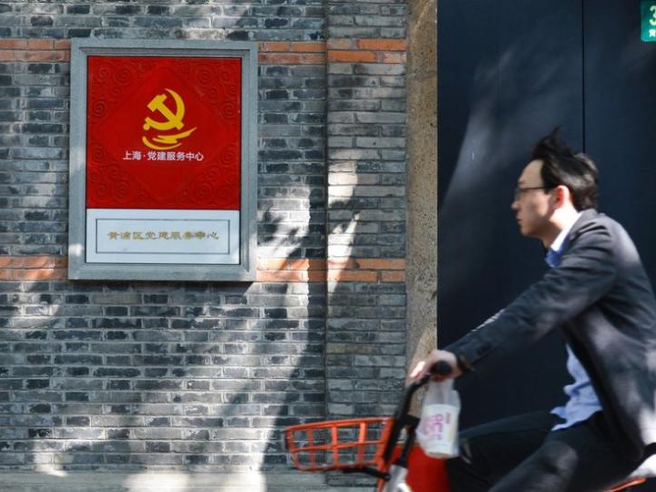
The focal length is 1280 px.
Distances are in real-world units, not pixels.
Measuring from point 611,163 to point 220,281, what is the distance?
2.48 metres

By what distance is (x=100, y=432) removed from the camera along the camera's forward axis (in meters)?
7.35

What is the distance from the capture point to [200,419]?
7363 mm

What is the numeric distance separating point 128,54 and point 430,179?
1.90m

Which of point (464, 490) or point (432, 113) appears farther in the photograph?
point (432, 113)

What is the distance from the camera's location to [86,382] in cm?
735

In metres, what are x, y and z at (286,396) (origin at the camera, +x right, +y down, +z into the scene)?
(-0.24, 0.87, 7.39)

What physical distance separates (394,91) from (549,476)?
160 inches

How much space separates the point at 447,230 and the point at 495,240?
29 centimetres

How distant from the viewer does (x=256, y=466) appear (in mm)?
7388

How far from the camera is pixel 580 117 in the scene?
305 inches

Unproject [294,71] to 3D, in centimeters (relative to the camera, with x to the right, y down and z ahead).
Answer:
(-19, -102, 743)

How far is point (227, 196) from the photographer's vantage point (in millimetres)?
7371

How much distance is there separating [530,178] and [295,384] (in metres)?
3.75

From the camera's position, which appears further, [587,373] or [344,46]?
[344,46]

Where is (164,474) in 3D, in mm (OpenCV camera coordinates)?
(-941, 1314, 7334)

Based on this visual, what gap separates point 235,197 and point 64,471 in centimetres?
187

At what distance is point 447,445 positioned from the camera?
352 cm

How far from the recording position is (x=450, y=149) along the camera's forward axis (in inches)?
302

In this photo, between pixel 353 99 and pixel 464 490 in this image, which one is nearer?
pixel 464 490

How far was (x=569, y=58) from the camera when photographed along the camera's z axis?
7724 mm
